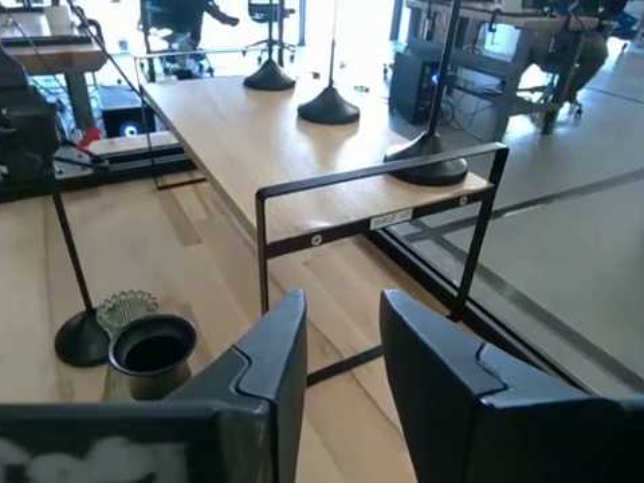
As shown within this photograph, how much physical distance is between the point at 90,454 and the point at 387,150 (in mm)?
379

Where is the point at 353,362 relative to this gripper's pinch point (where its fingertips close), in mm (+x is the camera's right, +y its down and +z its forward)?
(19, 86, 267)

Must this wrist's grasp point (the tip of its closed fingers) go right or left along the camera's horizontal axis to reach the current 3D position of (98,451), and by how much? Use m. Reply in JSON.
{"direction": "left", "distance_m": 0.025}

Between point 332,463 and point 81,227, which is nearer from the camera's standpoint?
point 332,463

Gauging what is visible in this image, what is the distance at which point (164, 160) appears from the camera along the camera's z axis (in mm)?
664

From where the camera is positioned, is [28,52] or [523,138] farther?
[523,138]

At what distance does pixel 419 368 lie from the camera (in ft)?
0.269

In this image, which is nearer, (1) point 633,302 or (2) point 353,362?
(2) point 353,362

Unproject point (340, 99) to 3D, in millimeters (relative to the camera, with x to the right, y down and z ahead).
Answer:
(19, -150, 463)

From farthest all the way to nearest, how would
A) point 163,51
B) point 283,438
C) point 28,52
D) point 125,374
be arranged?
point 163,51, point 28,52, point 125,374, point 283,438

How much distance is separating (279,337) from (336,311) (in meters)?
0.357

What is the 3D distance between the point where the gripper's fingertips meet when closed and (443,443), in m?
0.042

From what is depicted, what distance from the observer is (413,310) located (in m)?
0.093

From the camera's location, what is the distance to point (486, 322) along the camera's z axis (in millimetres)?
404

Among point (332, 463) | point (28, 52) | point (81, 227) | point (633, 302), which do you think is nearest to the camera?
point (332, 463)

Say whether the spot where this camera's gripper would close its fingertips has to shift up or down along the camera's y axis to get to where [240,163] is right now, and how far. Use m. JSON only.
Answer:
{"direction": "up", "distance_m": 0.083}

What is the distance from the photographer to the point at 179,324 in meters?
0.176

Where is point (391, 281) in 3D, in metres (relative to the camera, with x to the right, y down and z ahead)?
(0.074, 0.043, 0.475)

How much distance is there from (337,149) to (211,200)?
26.9 cm

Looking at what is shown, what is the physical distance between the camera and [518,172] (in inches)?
111.92

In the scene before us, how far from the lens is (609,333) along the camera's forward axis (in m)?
1.650

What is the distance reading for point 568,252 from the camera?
2.087 m

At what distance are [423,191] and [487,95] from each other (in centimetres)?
336.8

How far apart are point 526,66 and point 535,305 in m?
2.024

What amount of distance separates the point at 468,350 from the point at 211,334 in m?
0.352

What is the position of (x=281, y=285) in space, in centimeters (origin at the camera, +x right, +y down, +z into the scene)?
(-4.3, 4.6, 46.0)

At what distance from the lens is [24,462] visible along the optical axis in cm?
3.4
